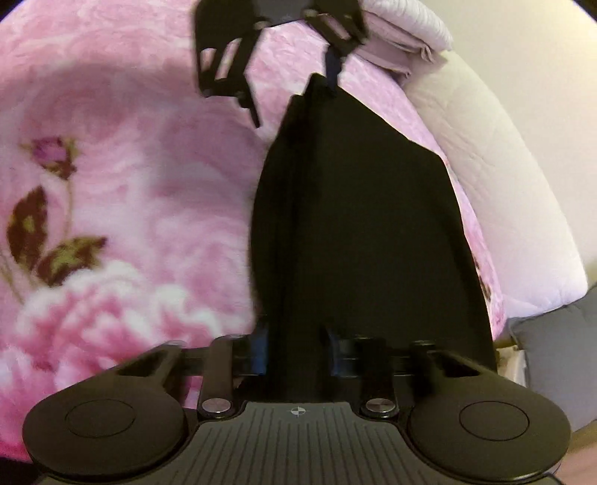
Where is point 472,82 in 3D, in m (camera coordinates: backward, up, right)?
(-0.619, 0.571, 0.585)

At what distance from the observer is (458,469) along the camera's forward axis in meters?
0.034

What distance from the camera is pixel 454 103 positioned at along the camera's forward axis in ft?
2.135

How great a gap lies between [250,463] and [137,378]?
0.137 ft

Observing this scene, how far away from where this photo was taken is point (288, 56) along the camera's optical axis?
0.316 metres

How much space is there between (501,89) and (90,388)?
111.2 cm

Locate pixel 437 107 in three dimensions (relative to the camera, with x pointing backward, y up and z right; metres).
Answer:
(-0.689, 0.475, 0.456)

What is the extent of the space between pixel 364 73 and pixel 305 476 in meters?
0.694

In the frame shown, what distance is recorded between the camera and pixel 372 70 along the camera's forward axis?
61.3 centimetres

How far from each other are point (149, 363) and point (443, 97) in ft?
3.164

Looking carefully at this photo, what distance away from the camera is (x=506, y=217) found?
0.530m

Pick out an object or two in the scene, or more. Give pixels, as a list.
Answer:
- garment (358, 231)

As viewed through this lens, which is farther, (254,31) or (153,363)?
(254,31)

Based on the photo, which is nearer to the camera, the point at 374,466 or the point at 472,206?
the point at 374,466

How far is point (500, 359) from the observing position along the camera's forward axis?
0.492 meters

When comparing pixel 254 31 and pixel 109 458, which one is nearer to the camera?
pixel 109 458

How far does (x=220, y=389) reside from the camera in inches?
2.53

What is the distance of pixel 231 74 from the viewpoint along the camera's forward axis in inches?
6.71
